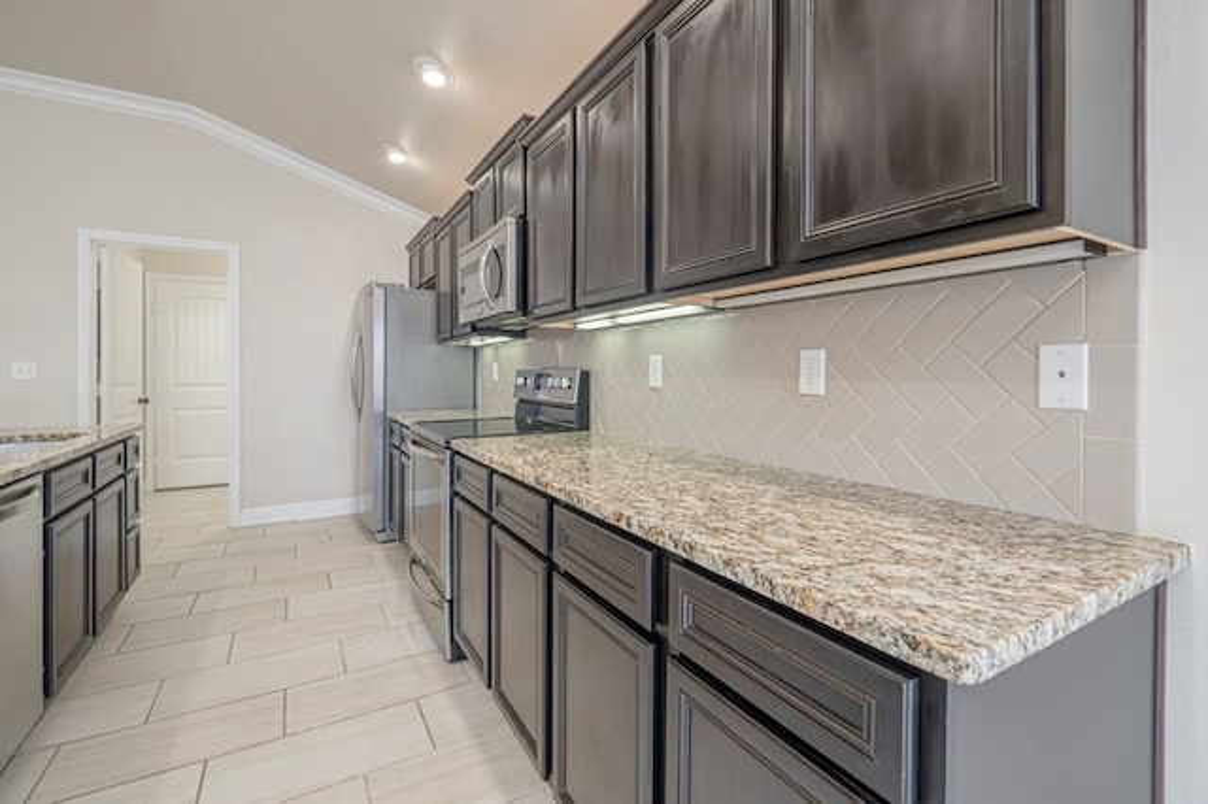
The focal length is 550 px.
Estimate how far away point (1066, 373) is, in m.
0.962
